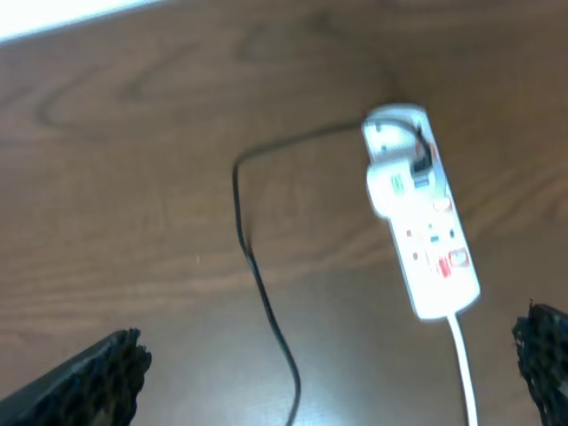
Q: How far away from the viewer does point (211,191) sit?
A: 16.5 inches
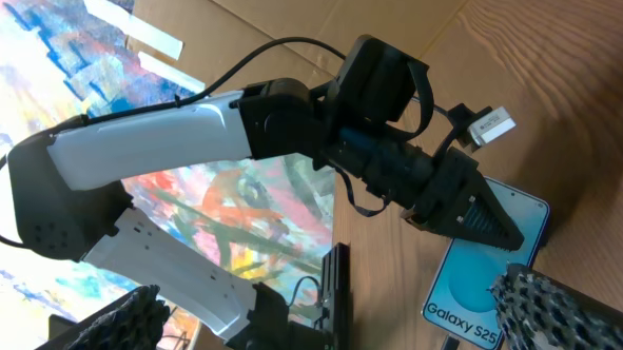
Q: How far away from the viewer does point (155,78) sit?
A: 34.2 inches
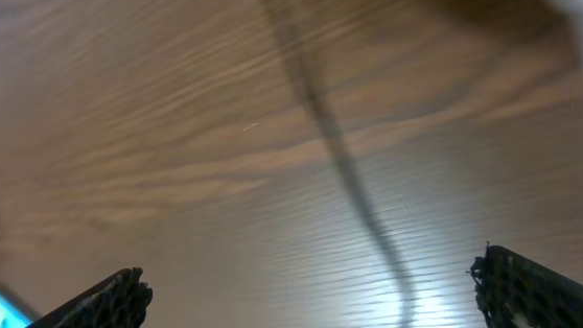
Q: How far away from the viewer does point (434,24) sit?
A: 7.7 inches
